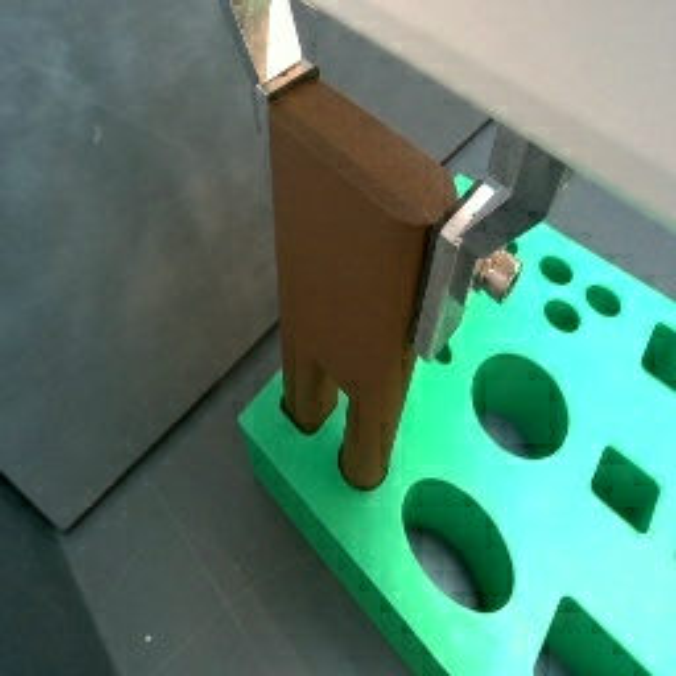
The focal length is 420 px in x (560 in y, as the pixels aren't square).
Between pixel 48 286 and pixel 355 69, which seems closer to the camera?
pixel 48 286

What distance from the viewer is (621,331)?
24.9cm

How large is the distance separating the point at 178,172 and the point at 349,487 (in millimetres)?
192

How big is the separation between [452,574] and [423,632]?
60mm

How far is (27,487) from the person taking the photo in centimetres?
23.1

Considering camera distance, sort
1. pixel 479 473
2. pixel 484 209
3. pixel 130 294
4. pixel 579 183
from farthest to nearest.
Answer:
pixel 579 183 > pixel 130 294 > pixel 479 473 > pixel 484 209

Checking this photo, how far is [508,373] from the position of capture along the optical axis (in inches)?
9.90

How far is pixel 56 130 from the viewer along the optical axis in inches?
9.33

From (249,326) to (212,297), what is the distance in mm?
31

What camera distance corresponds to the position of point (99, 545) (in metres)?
0.241

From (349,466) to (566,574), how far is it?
10.3cm

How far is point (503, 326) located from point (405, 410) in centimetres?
7.8

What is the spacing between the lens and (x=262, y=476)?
0.802ft

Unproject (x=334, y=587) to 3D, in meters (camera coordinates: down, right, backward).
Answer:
(0.102, 0.002, -0.227)

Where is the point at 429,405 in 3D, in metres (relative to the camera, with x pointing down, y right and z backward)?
(0.026, 0.054, -0.226)

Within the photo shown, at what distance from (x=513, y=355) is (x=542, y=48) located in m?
0.200

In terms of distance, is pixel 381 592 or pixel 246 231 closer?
pixel 381 592

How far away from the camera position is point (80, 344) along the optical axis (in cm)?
24.4

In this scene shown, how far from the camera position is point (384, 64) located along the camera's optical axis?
375 mm

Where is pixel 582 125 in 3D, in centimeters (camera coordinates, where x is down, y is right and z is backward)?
(-2.5, 3.8, -6.2)

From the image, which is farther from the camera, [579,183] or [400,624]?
[579,183]

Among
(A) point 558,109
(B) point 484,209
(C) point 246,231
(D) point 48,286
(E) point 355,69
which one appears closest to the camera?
(A) point 558,109

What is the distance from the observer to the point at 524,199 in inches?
3.76
